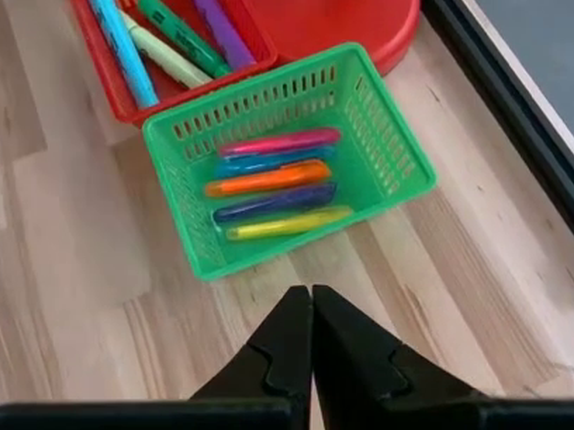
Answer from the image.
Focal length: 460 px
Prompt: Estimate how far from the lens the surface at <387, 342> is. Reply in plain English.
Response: From the viewpoint of this photo, the surface at <387, 342> is 75 millimeters away.

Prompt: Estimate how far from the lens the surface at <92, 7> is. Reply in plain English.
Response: From the viewpoint of this photo, the surface at <92, 7> is 344 millimeters away.

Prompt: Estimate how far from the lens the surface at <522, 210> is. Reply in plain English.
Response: From the viewpoint of this photo, the surface at <522, 210> is 324 millimeters away.

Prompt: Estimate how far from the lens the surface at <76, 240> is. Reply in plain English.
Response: From the viewpoint of this photo, the surface at <76, 240> is 320 millimeters away.

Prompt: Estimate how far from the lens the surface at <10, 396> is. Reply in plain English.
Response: From the viewpoint of this photo, the surface at <10, 396> is 286 millimeters away.

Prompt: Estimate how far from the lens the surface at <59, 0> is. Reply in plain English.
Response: From the viewpoint of this photo, the surface at <59, 0> is 390 millimeters away.

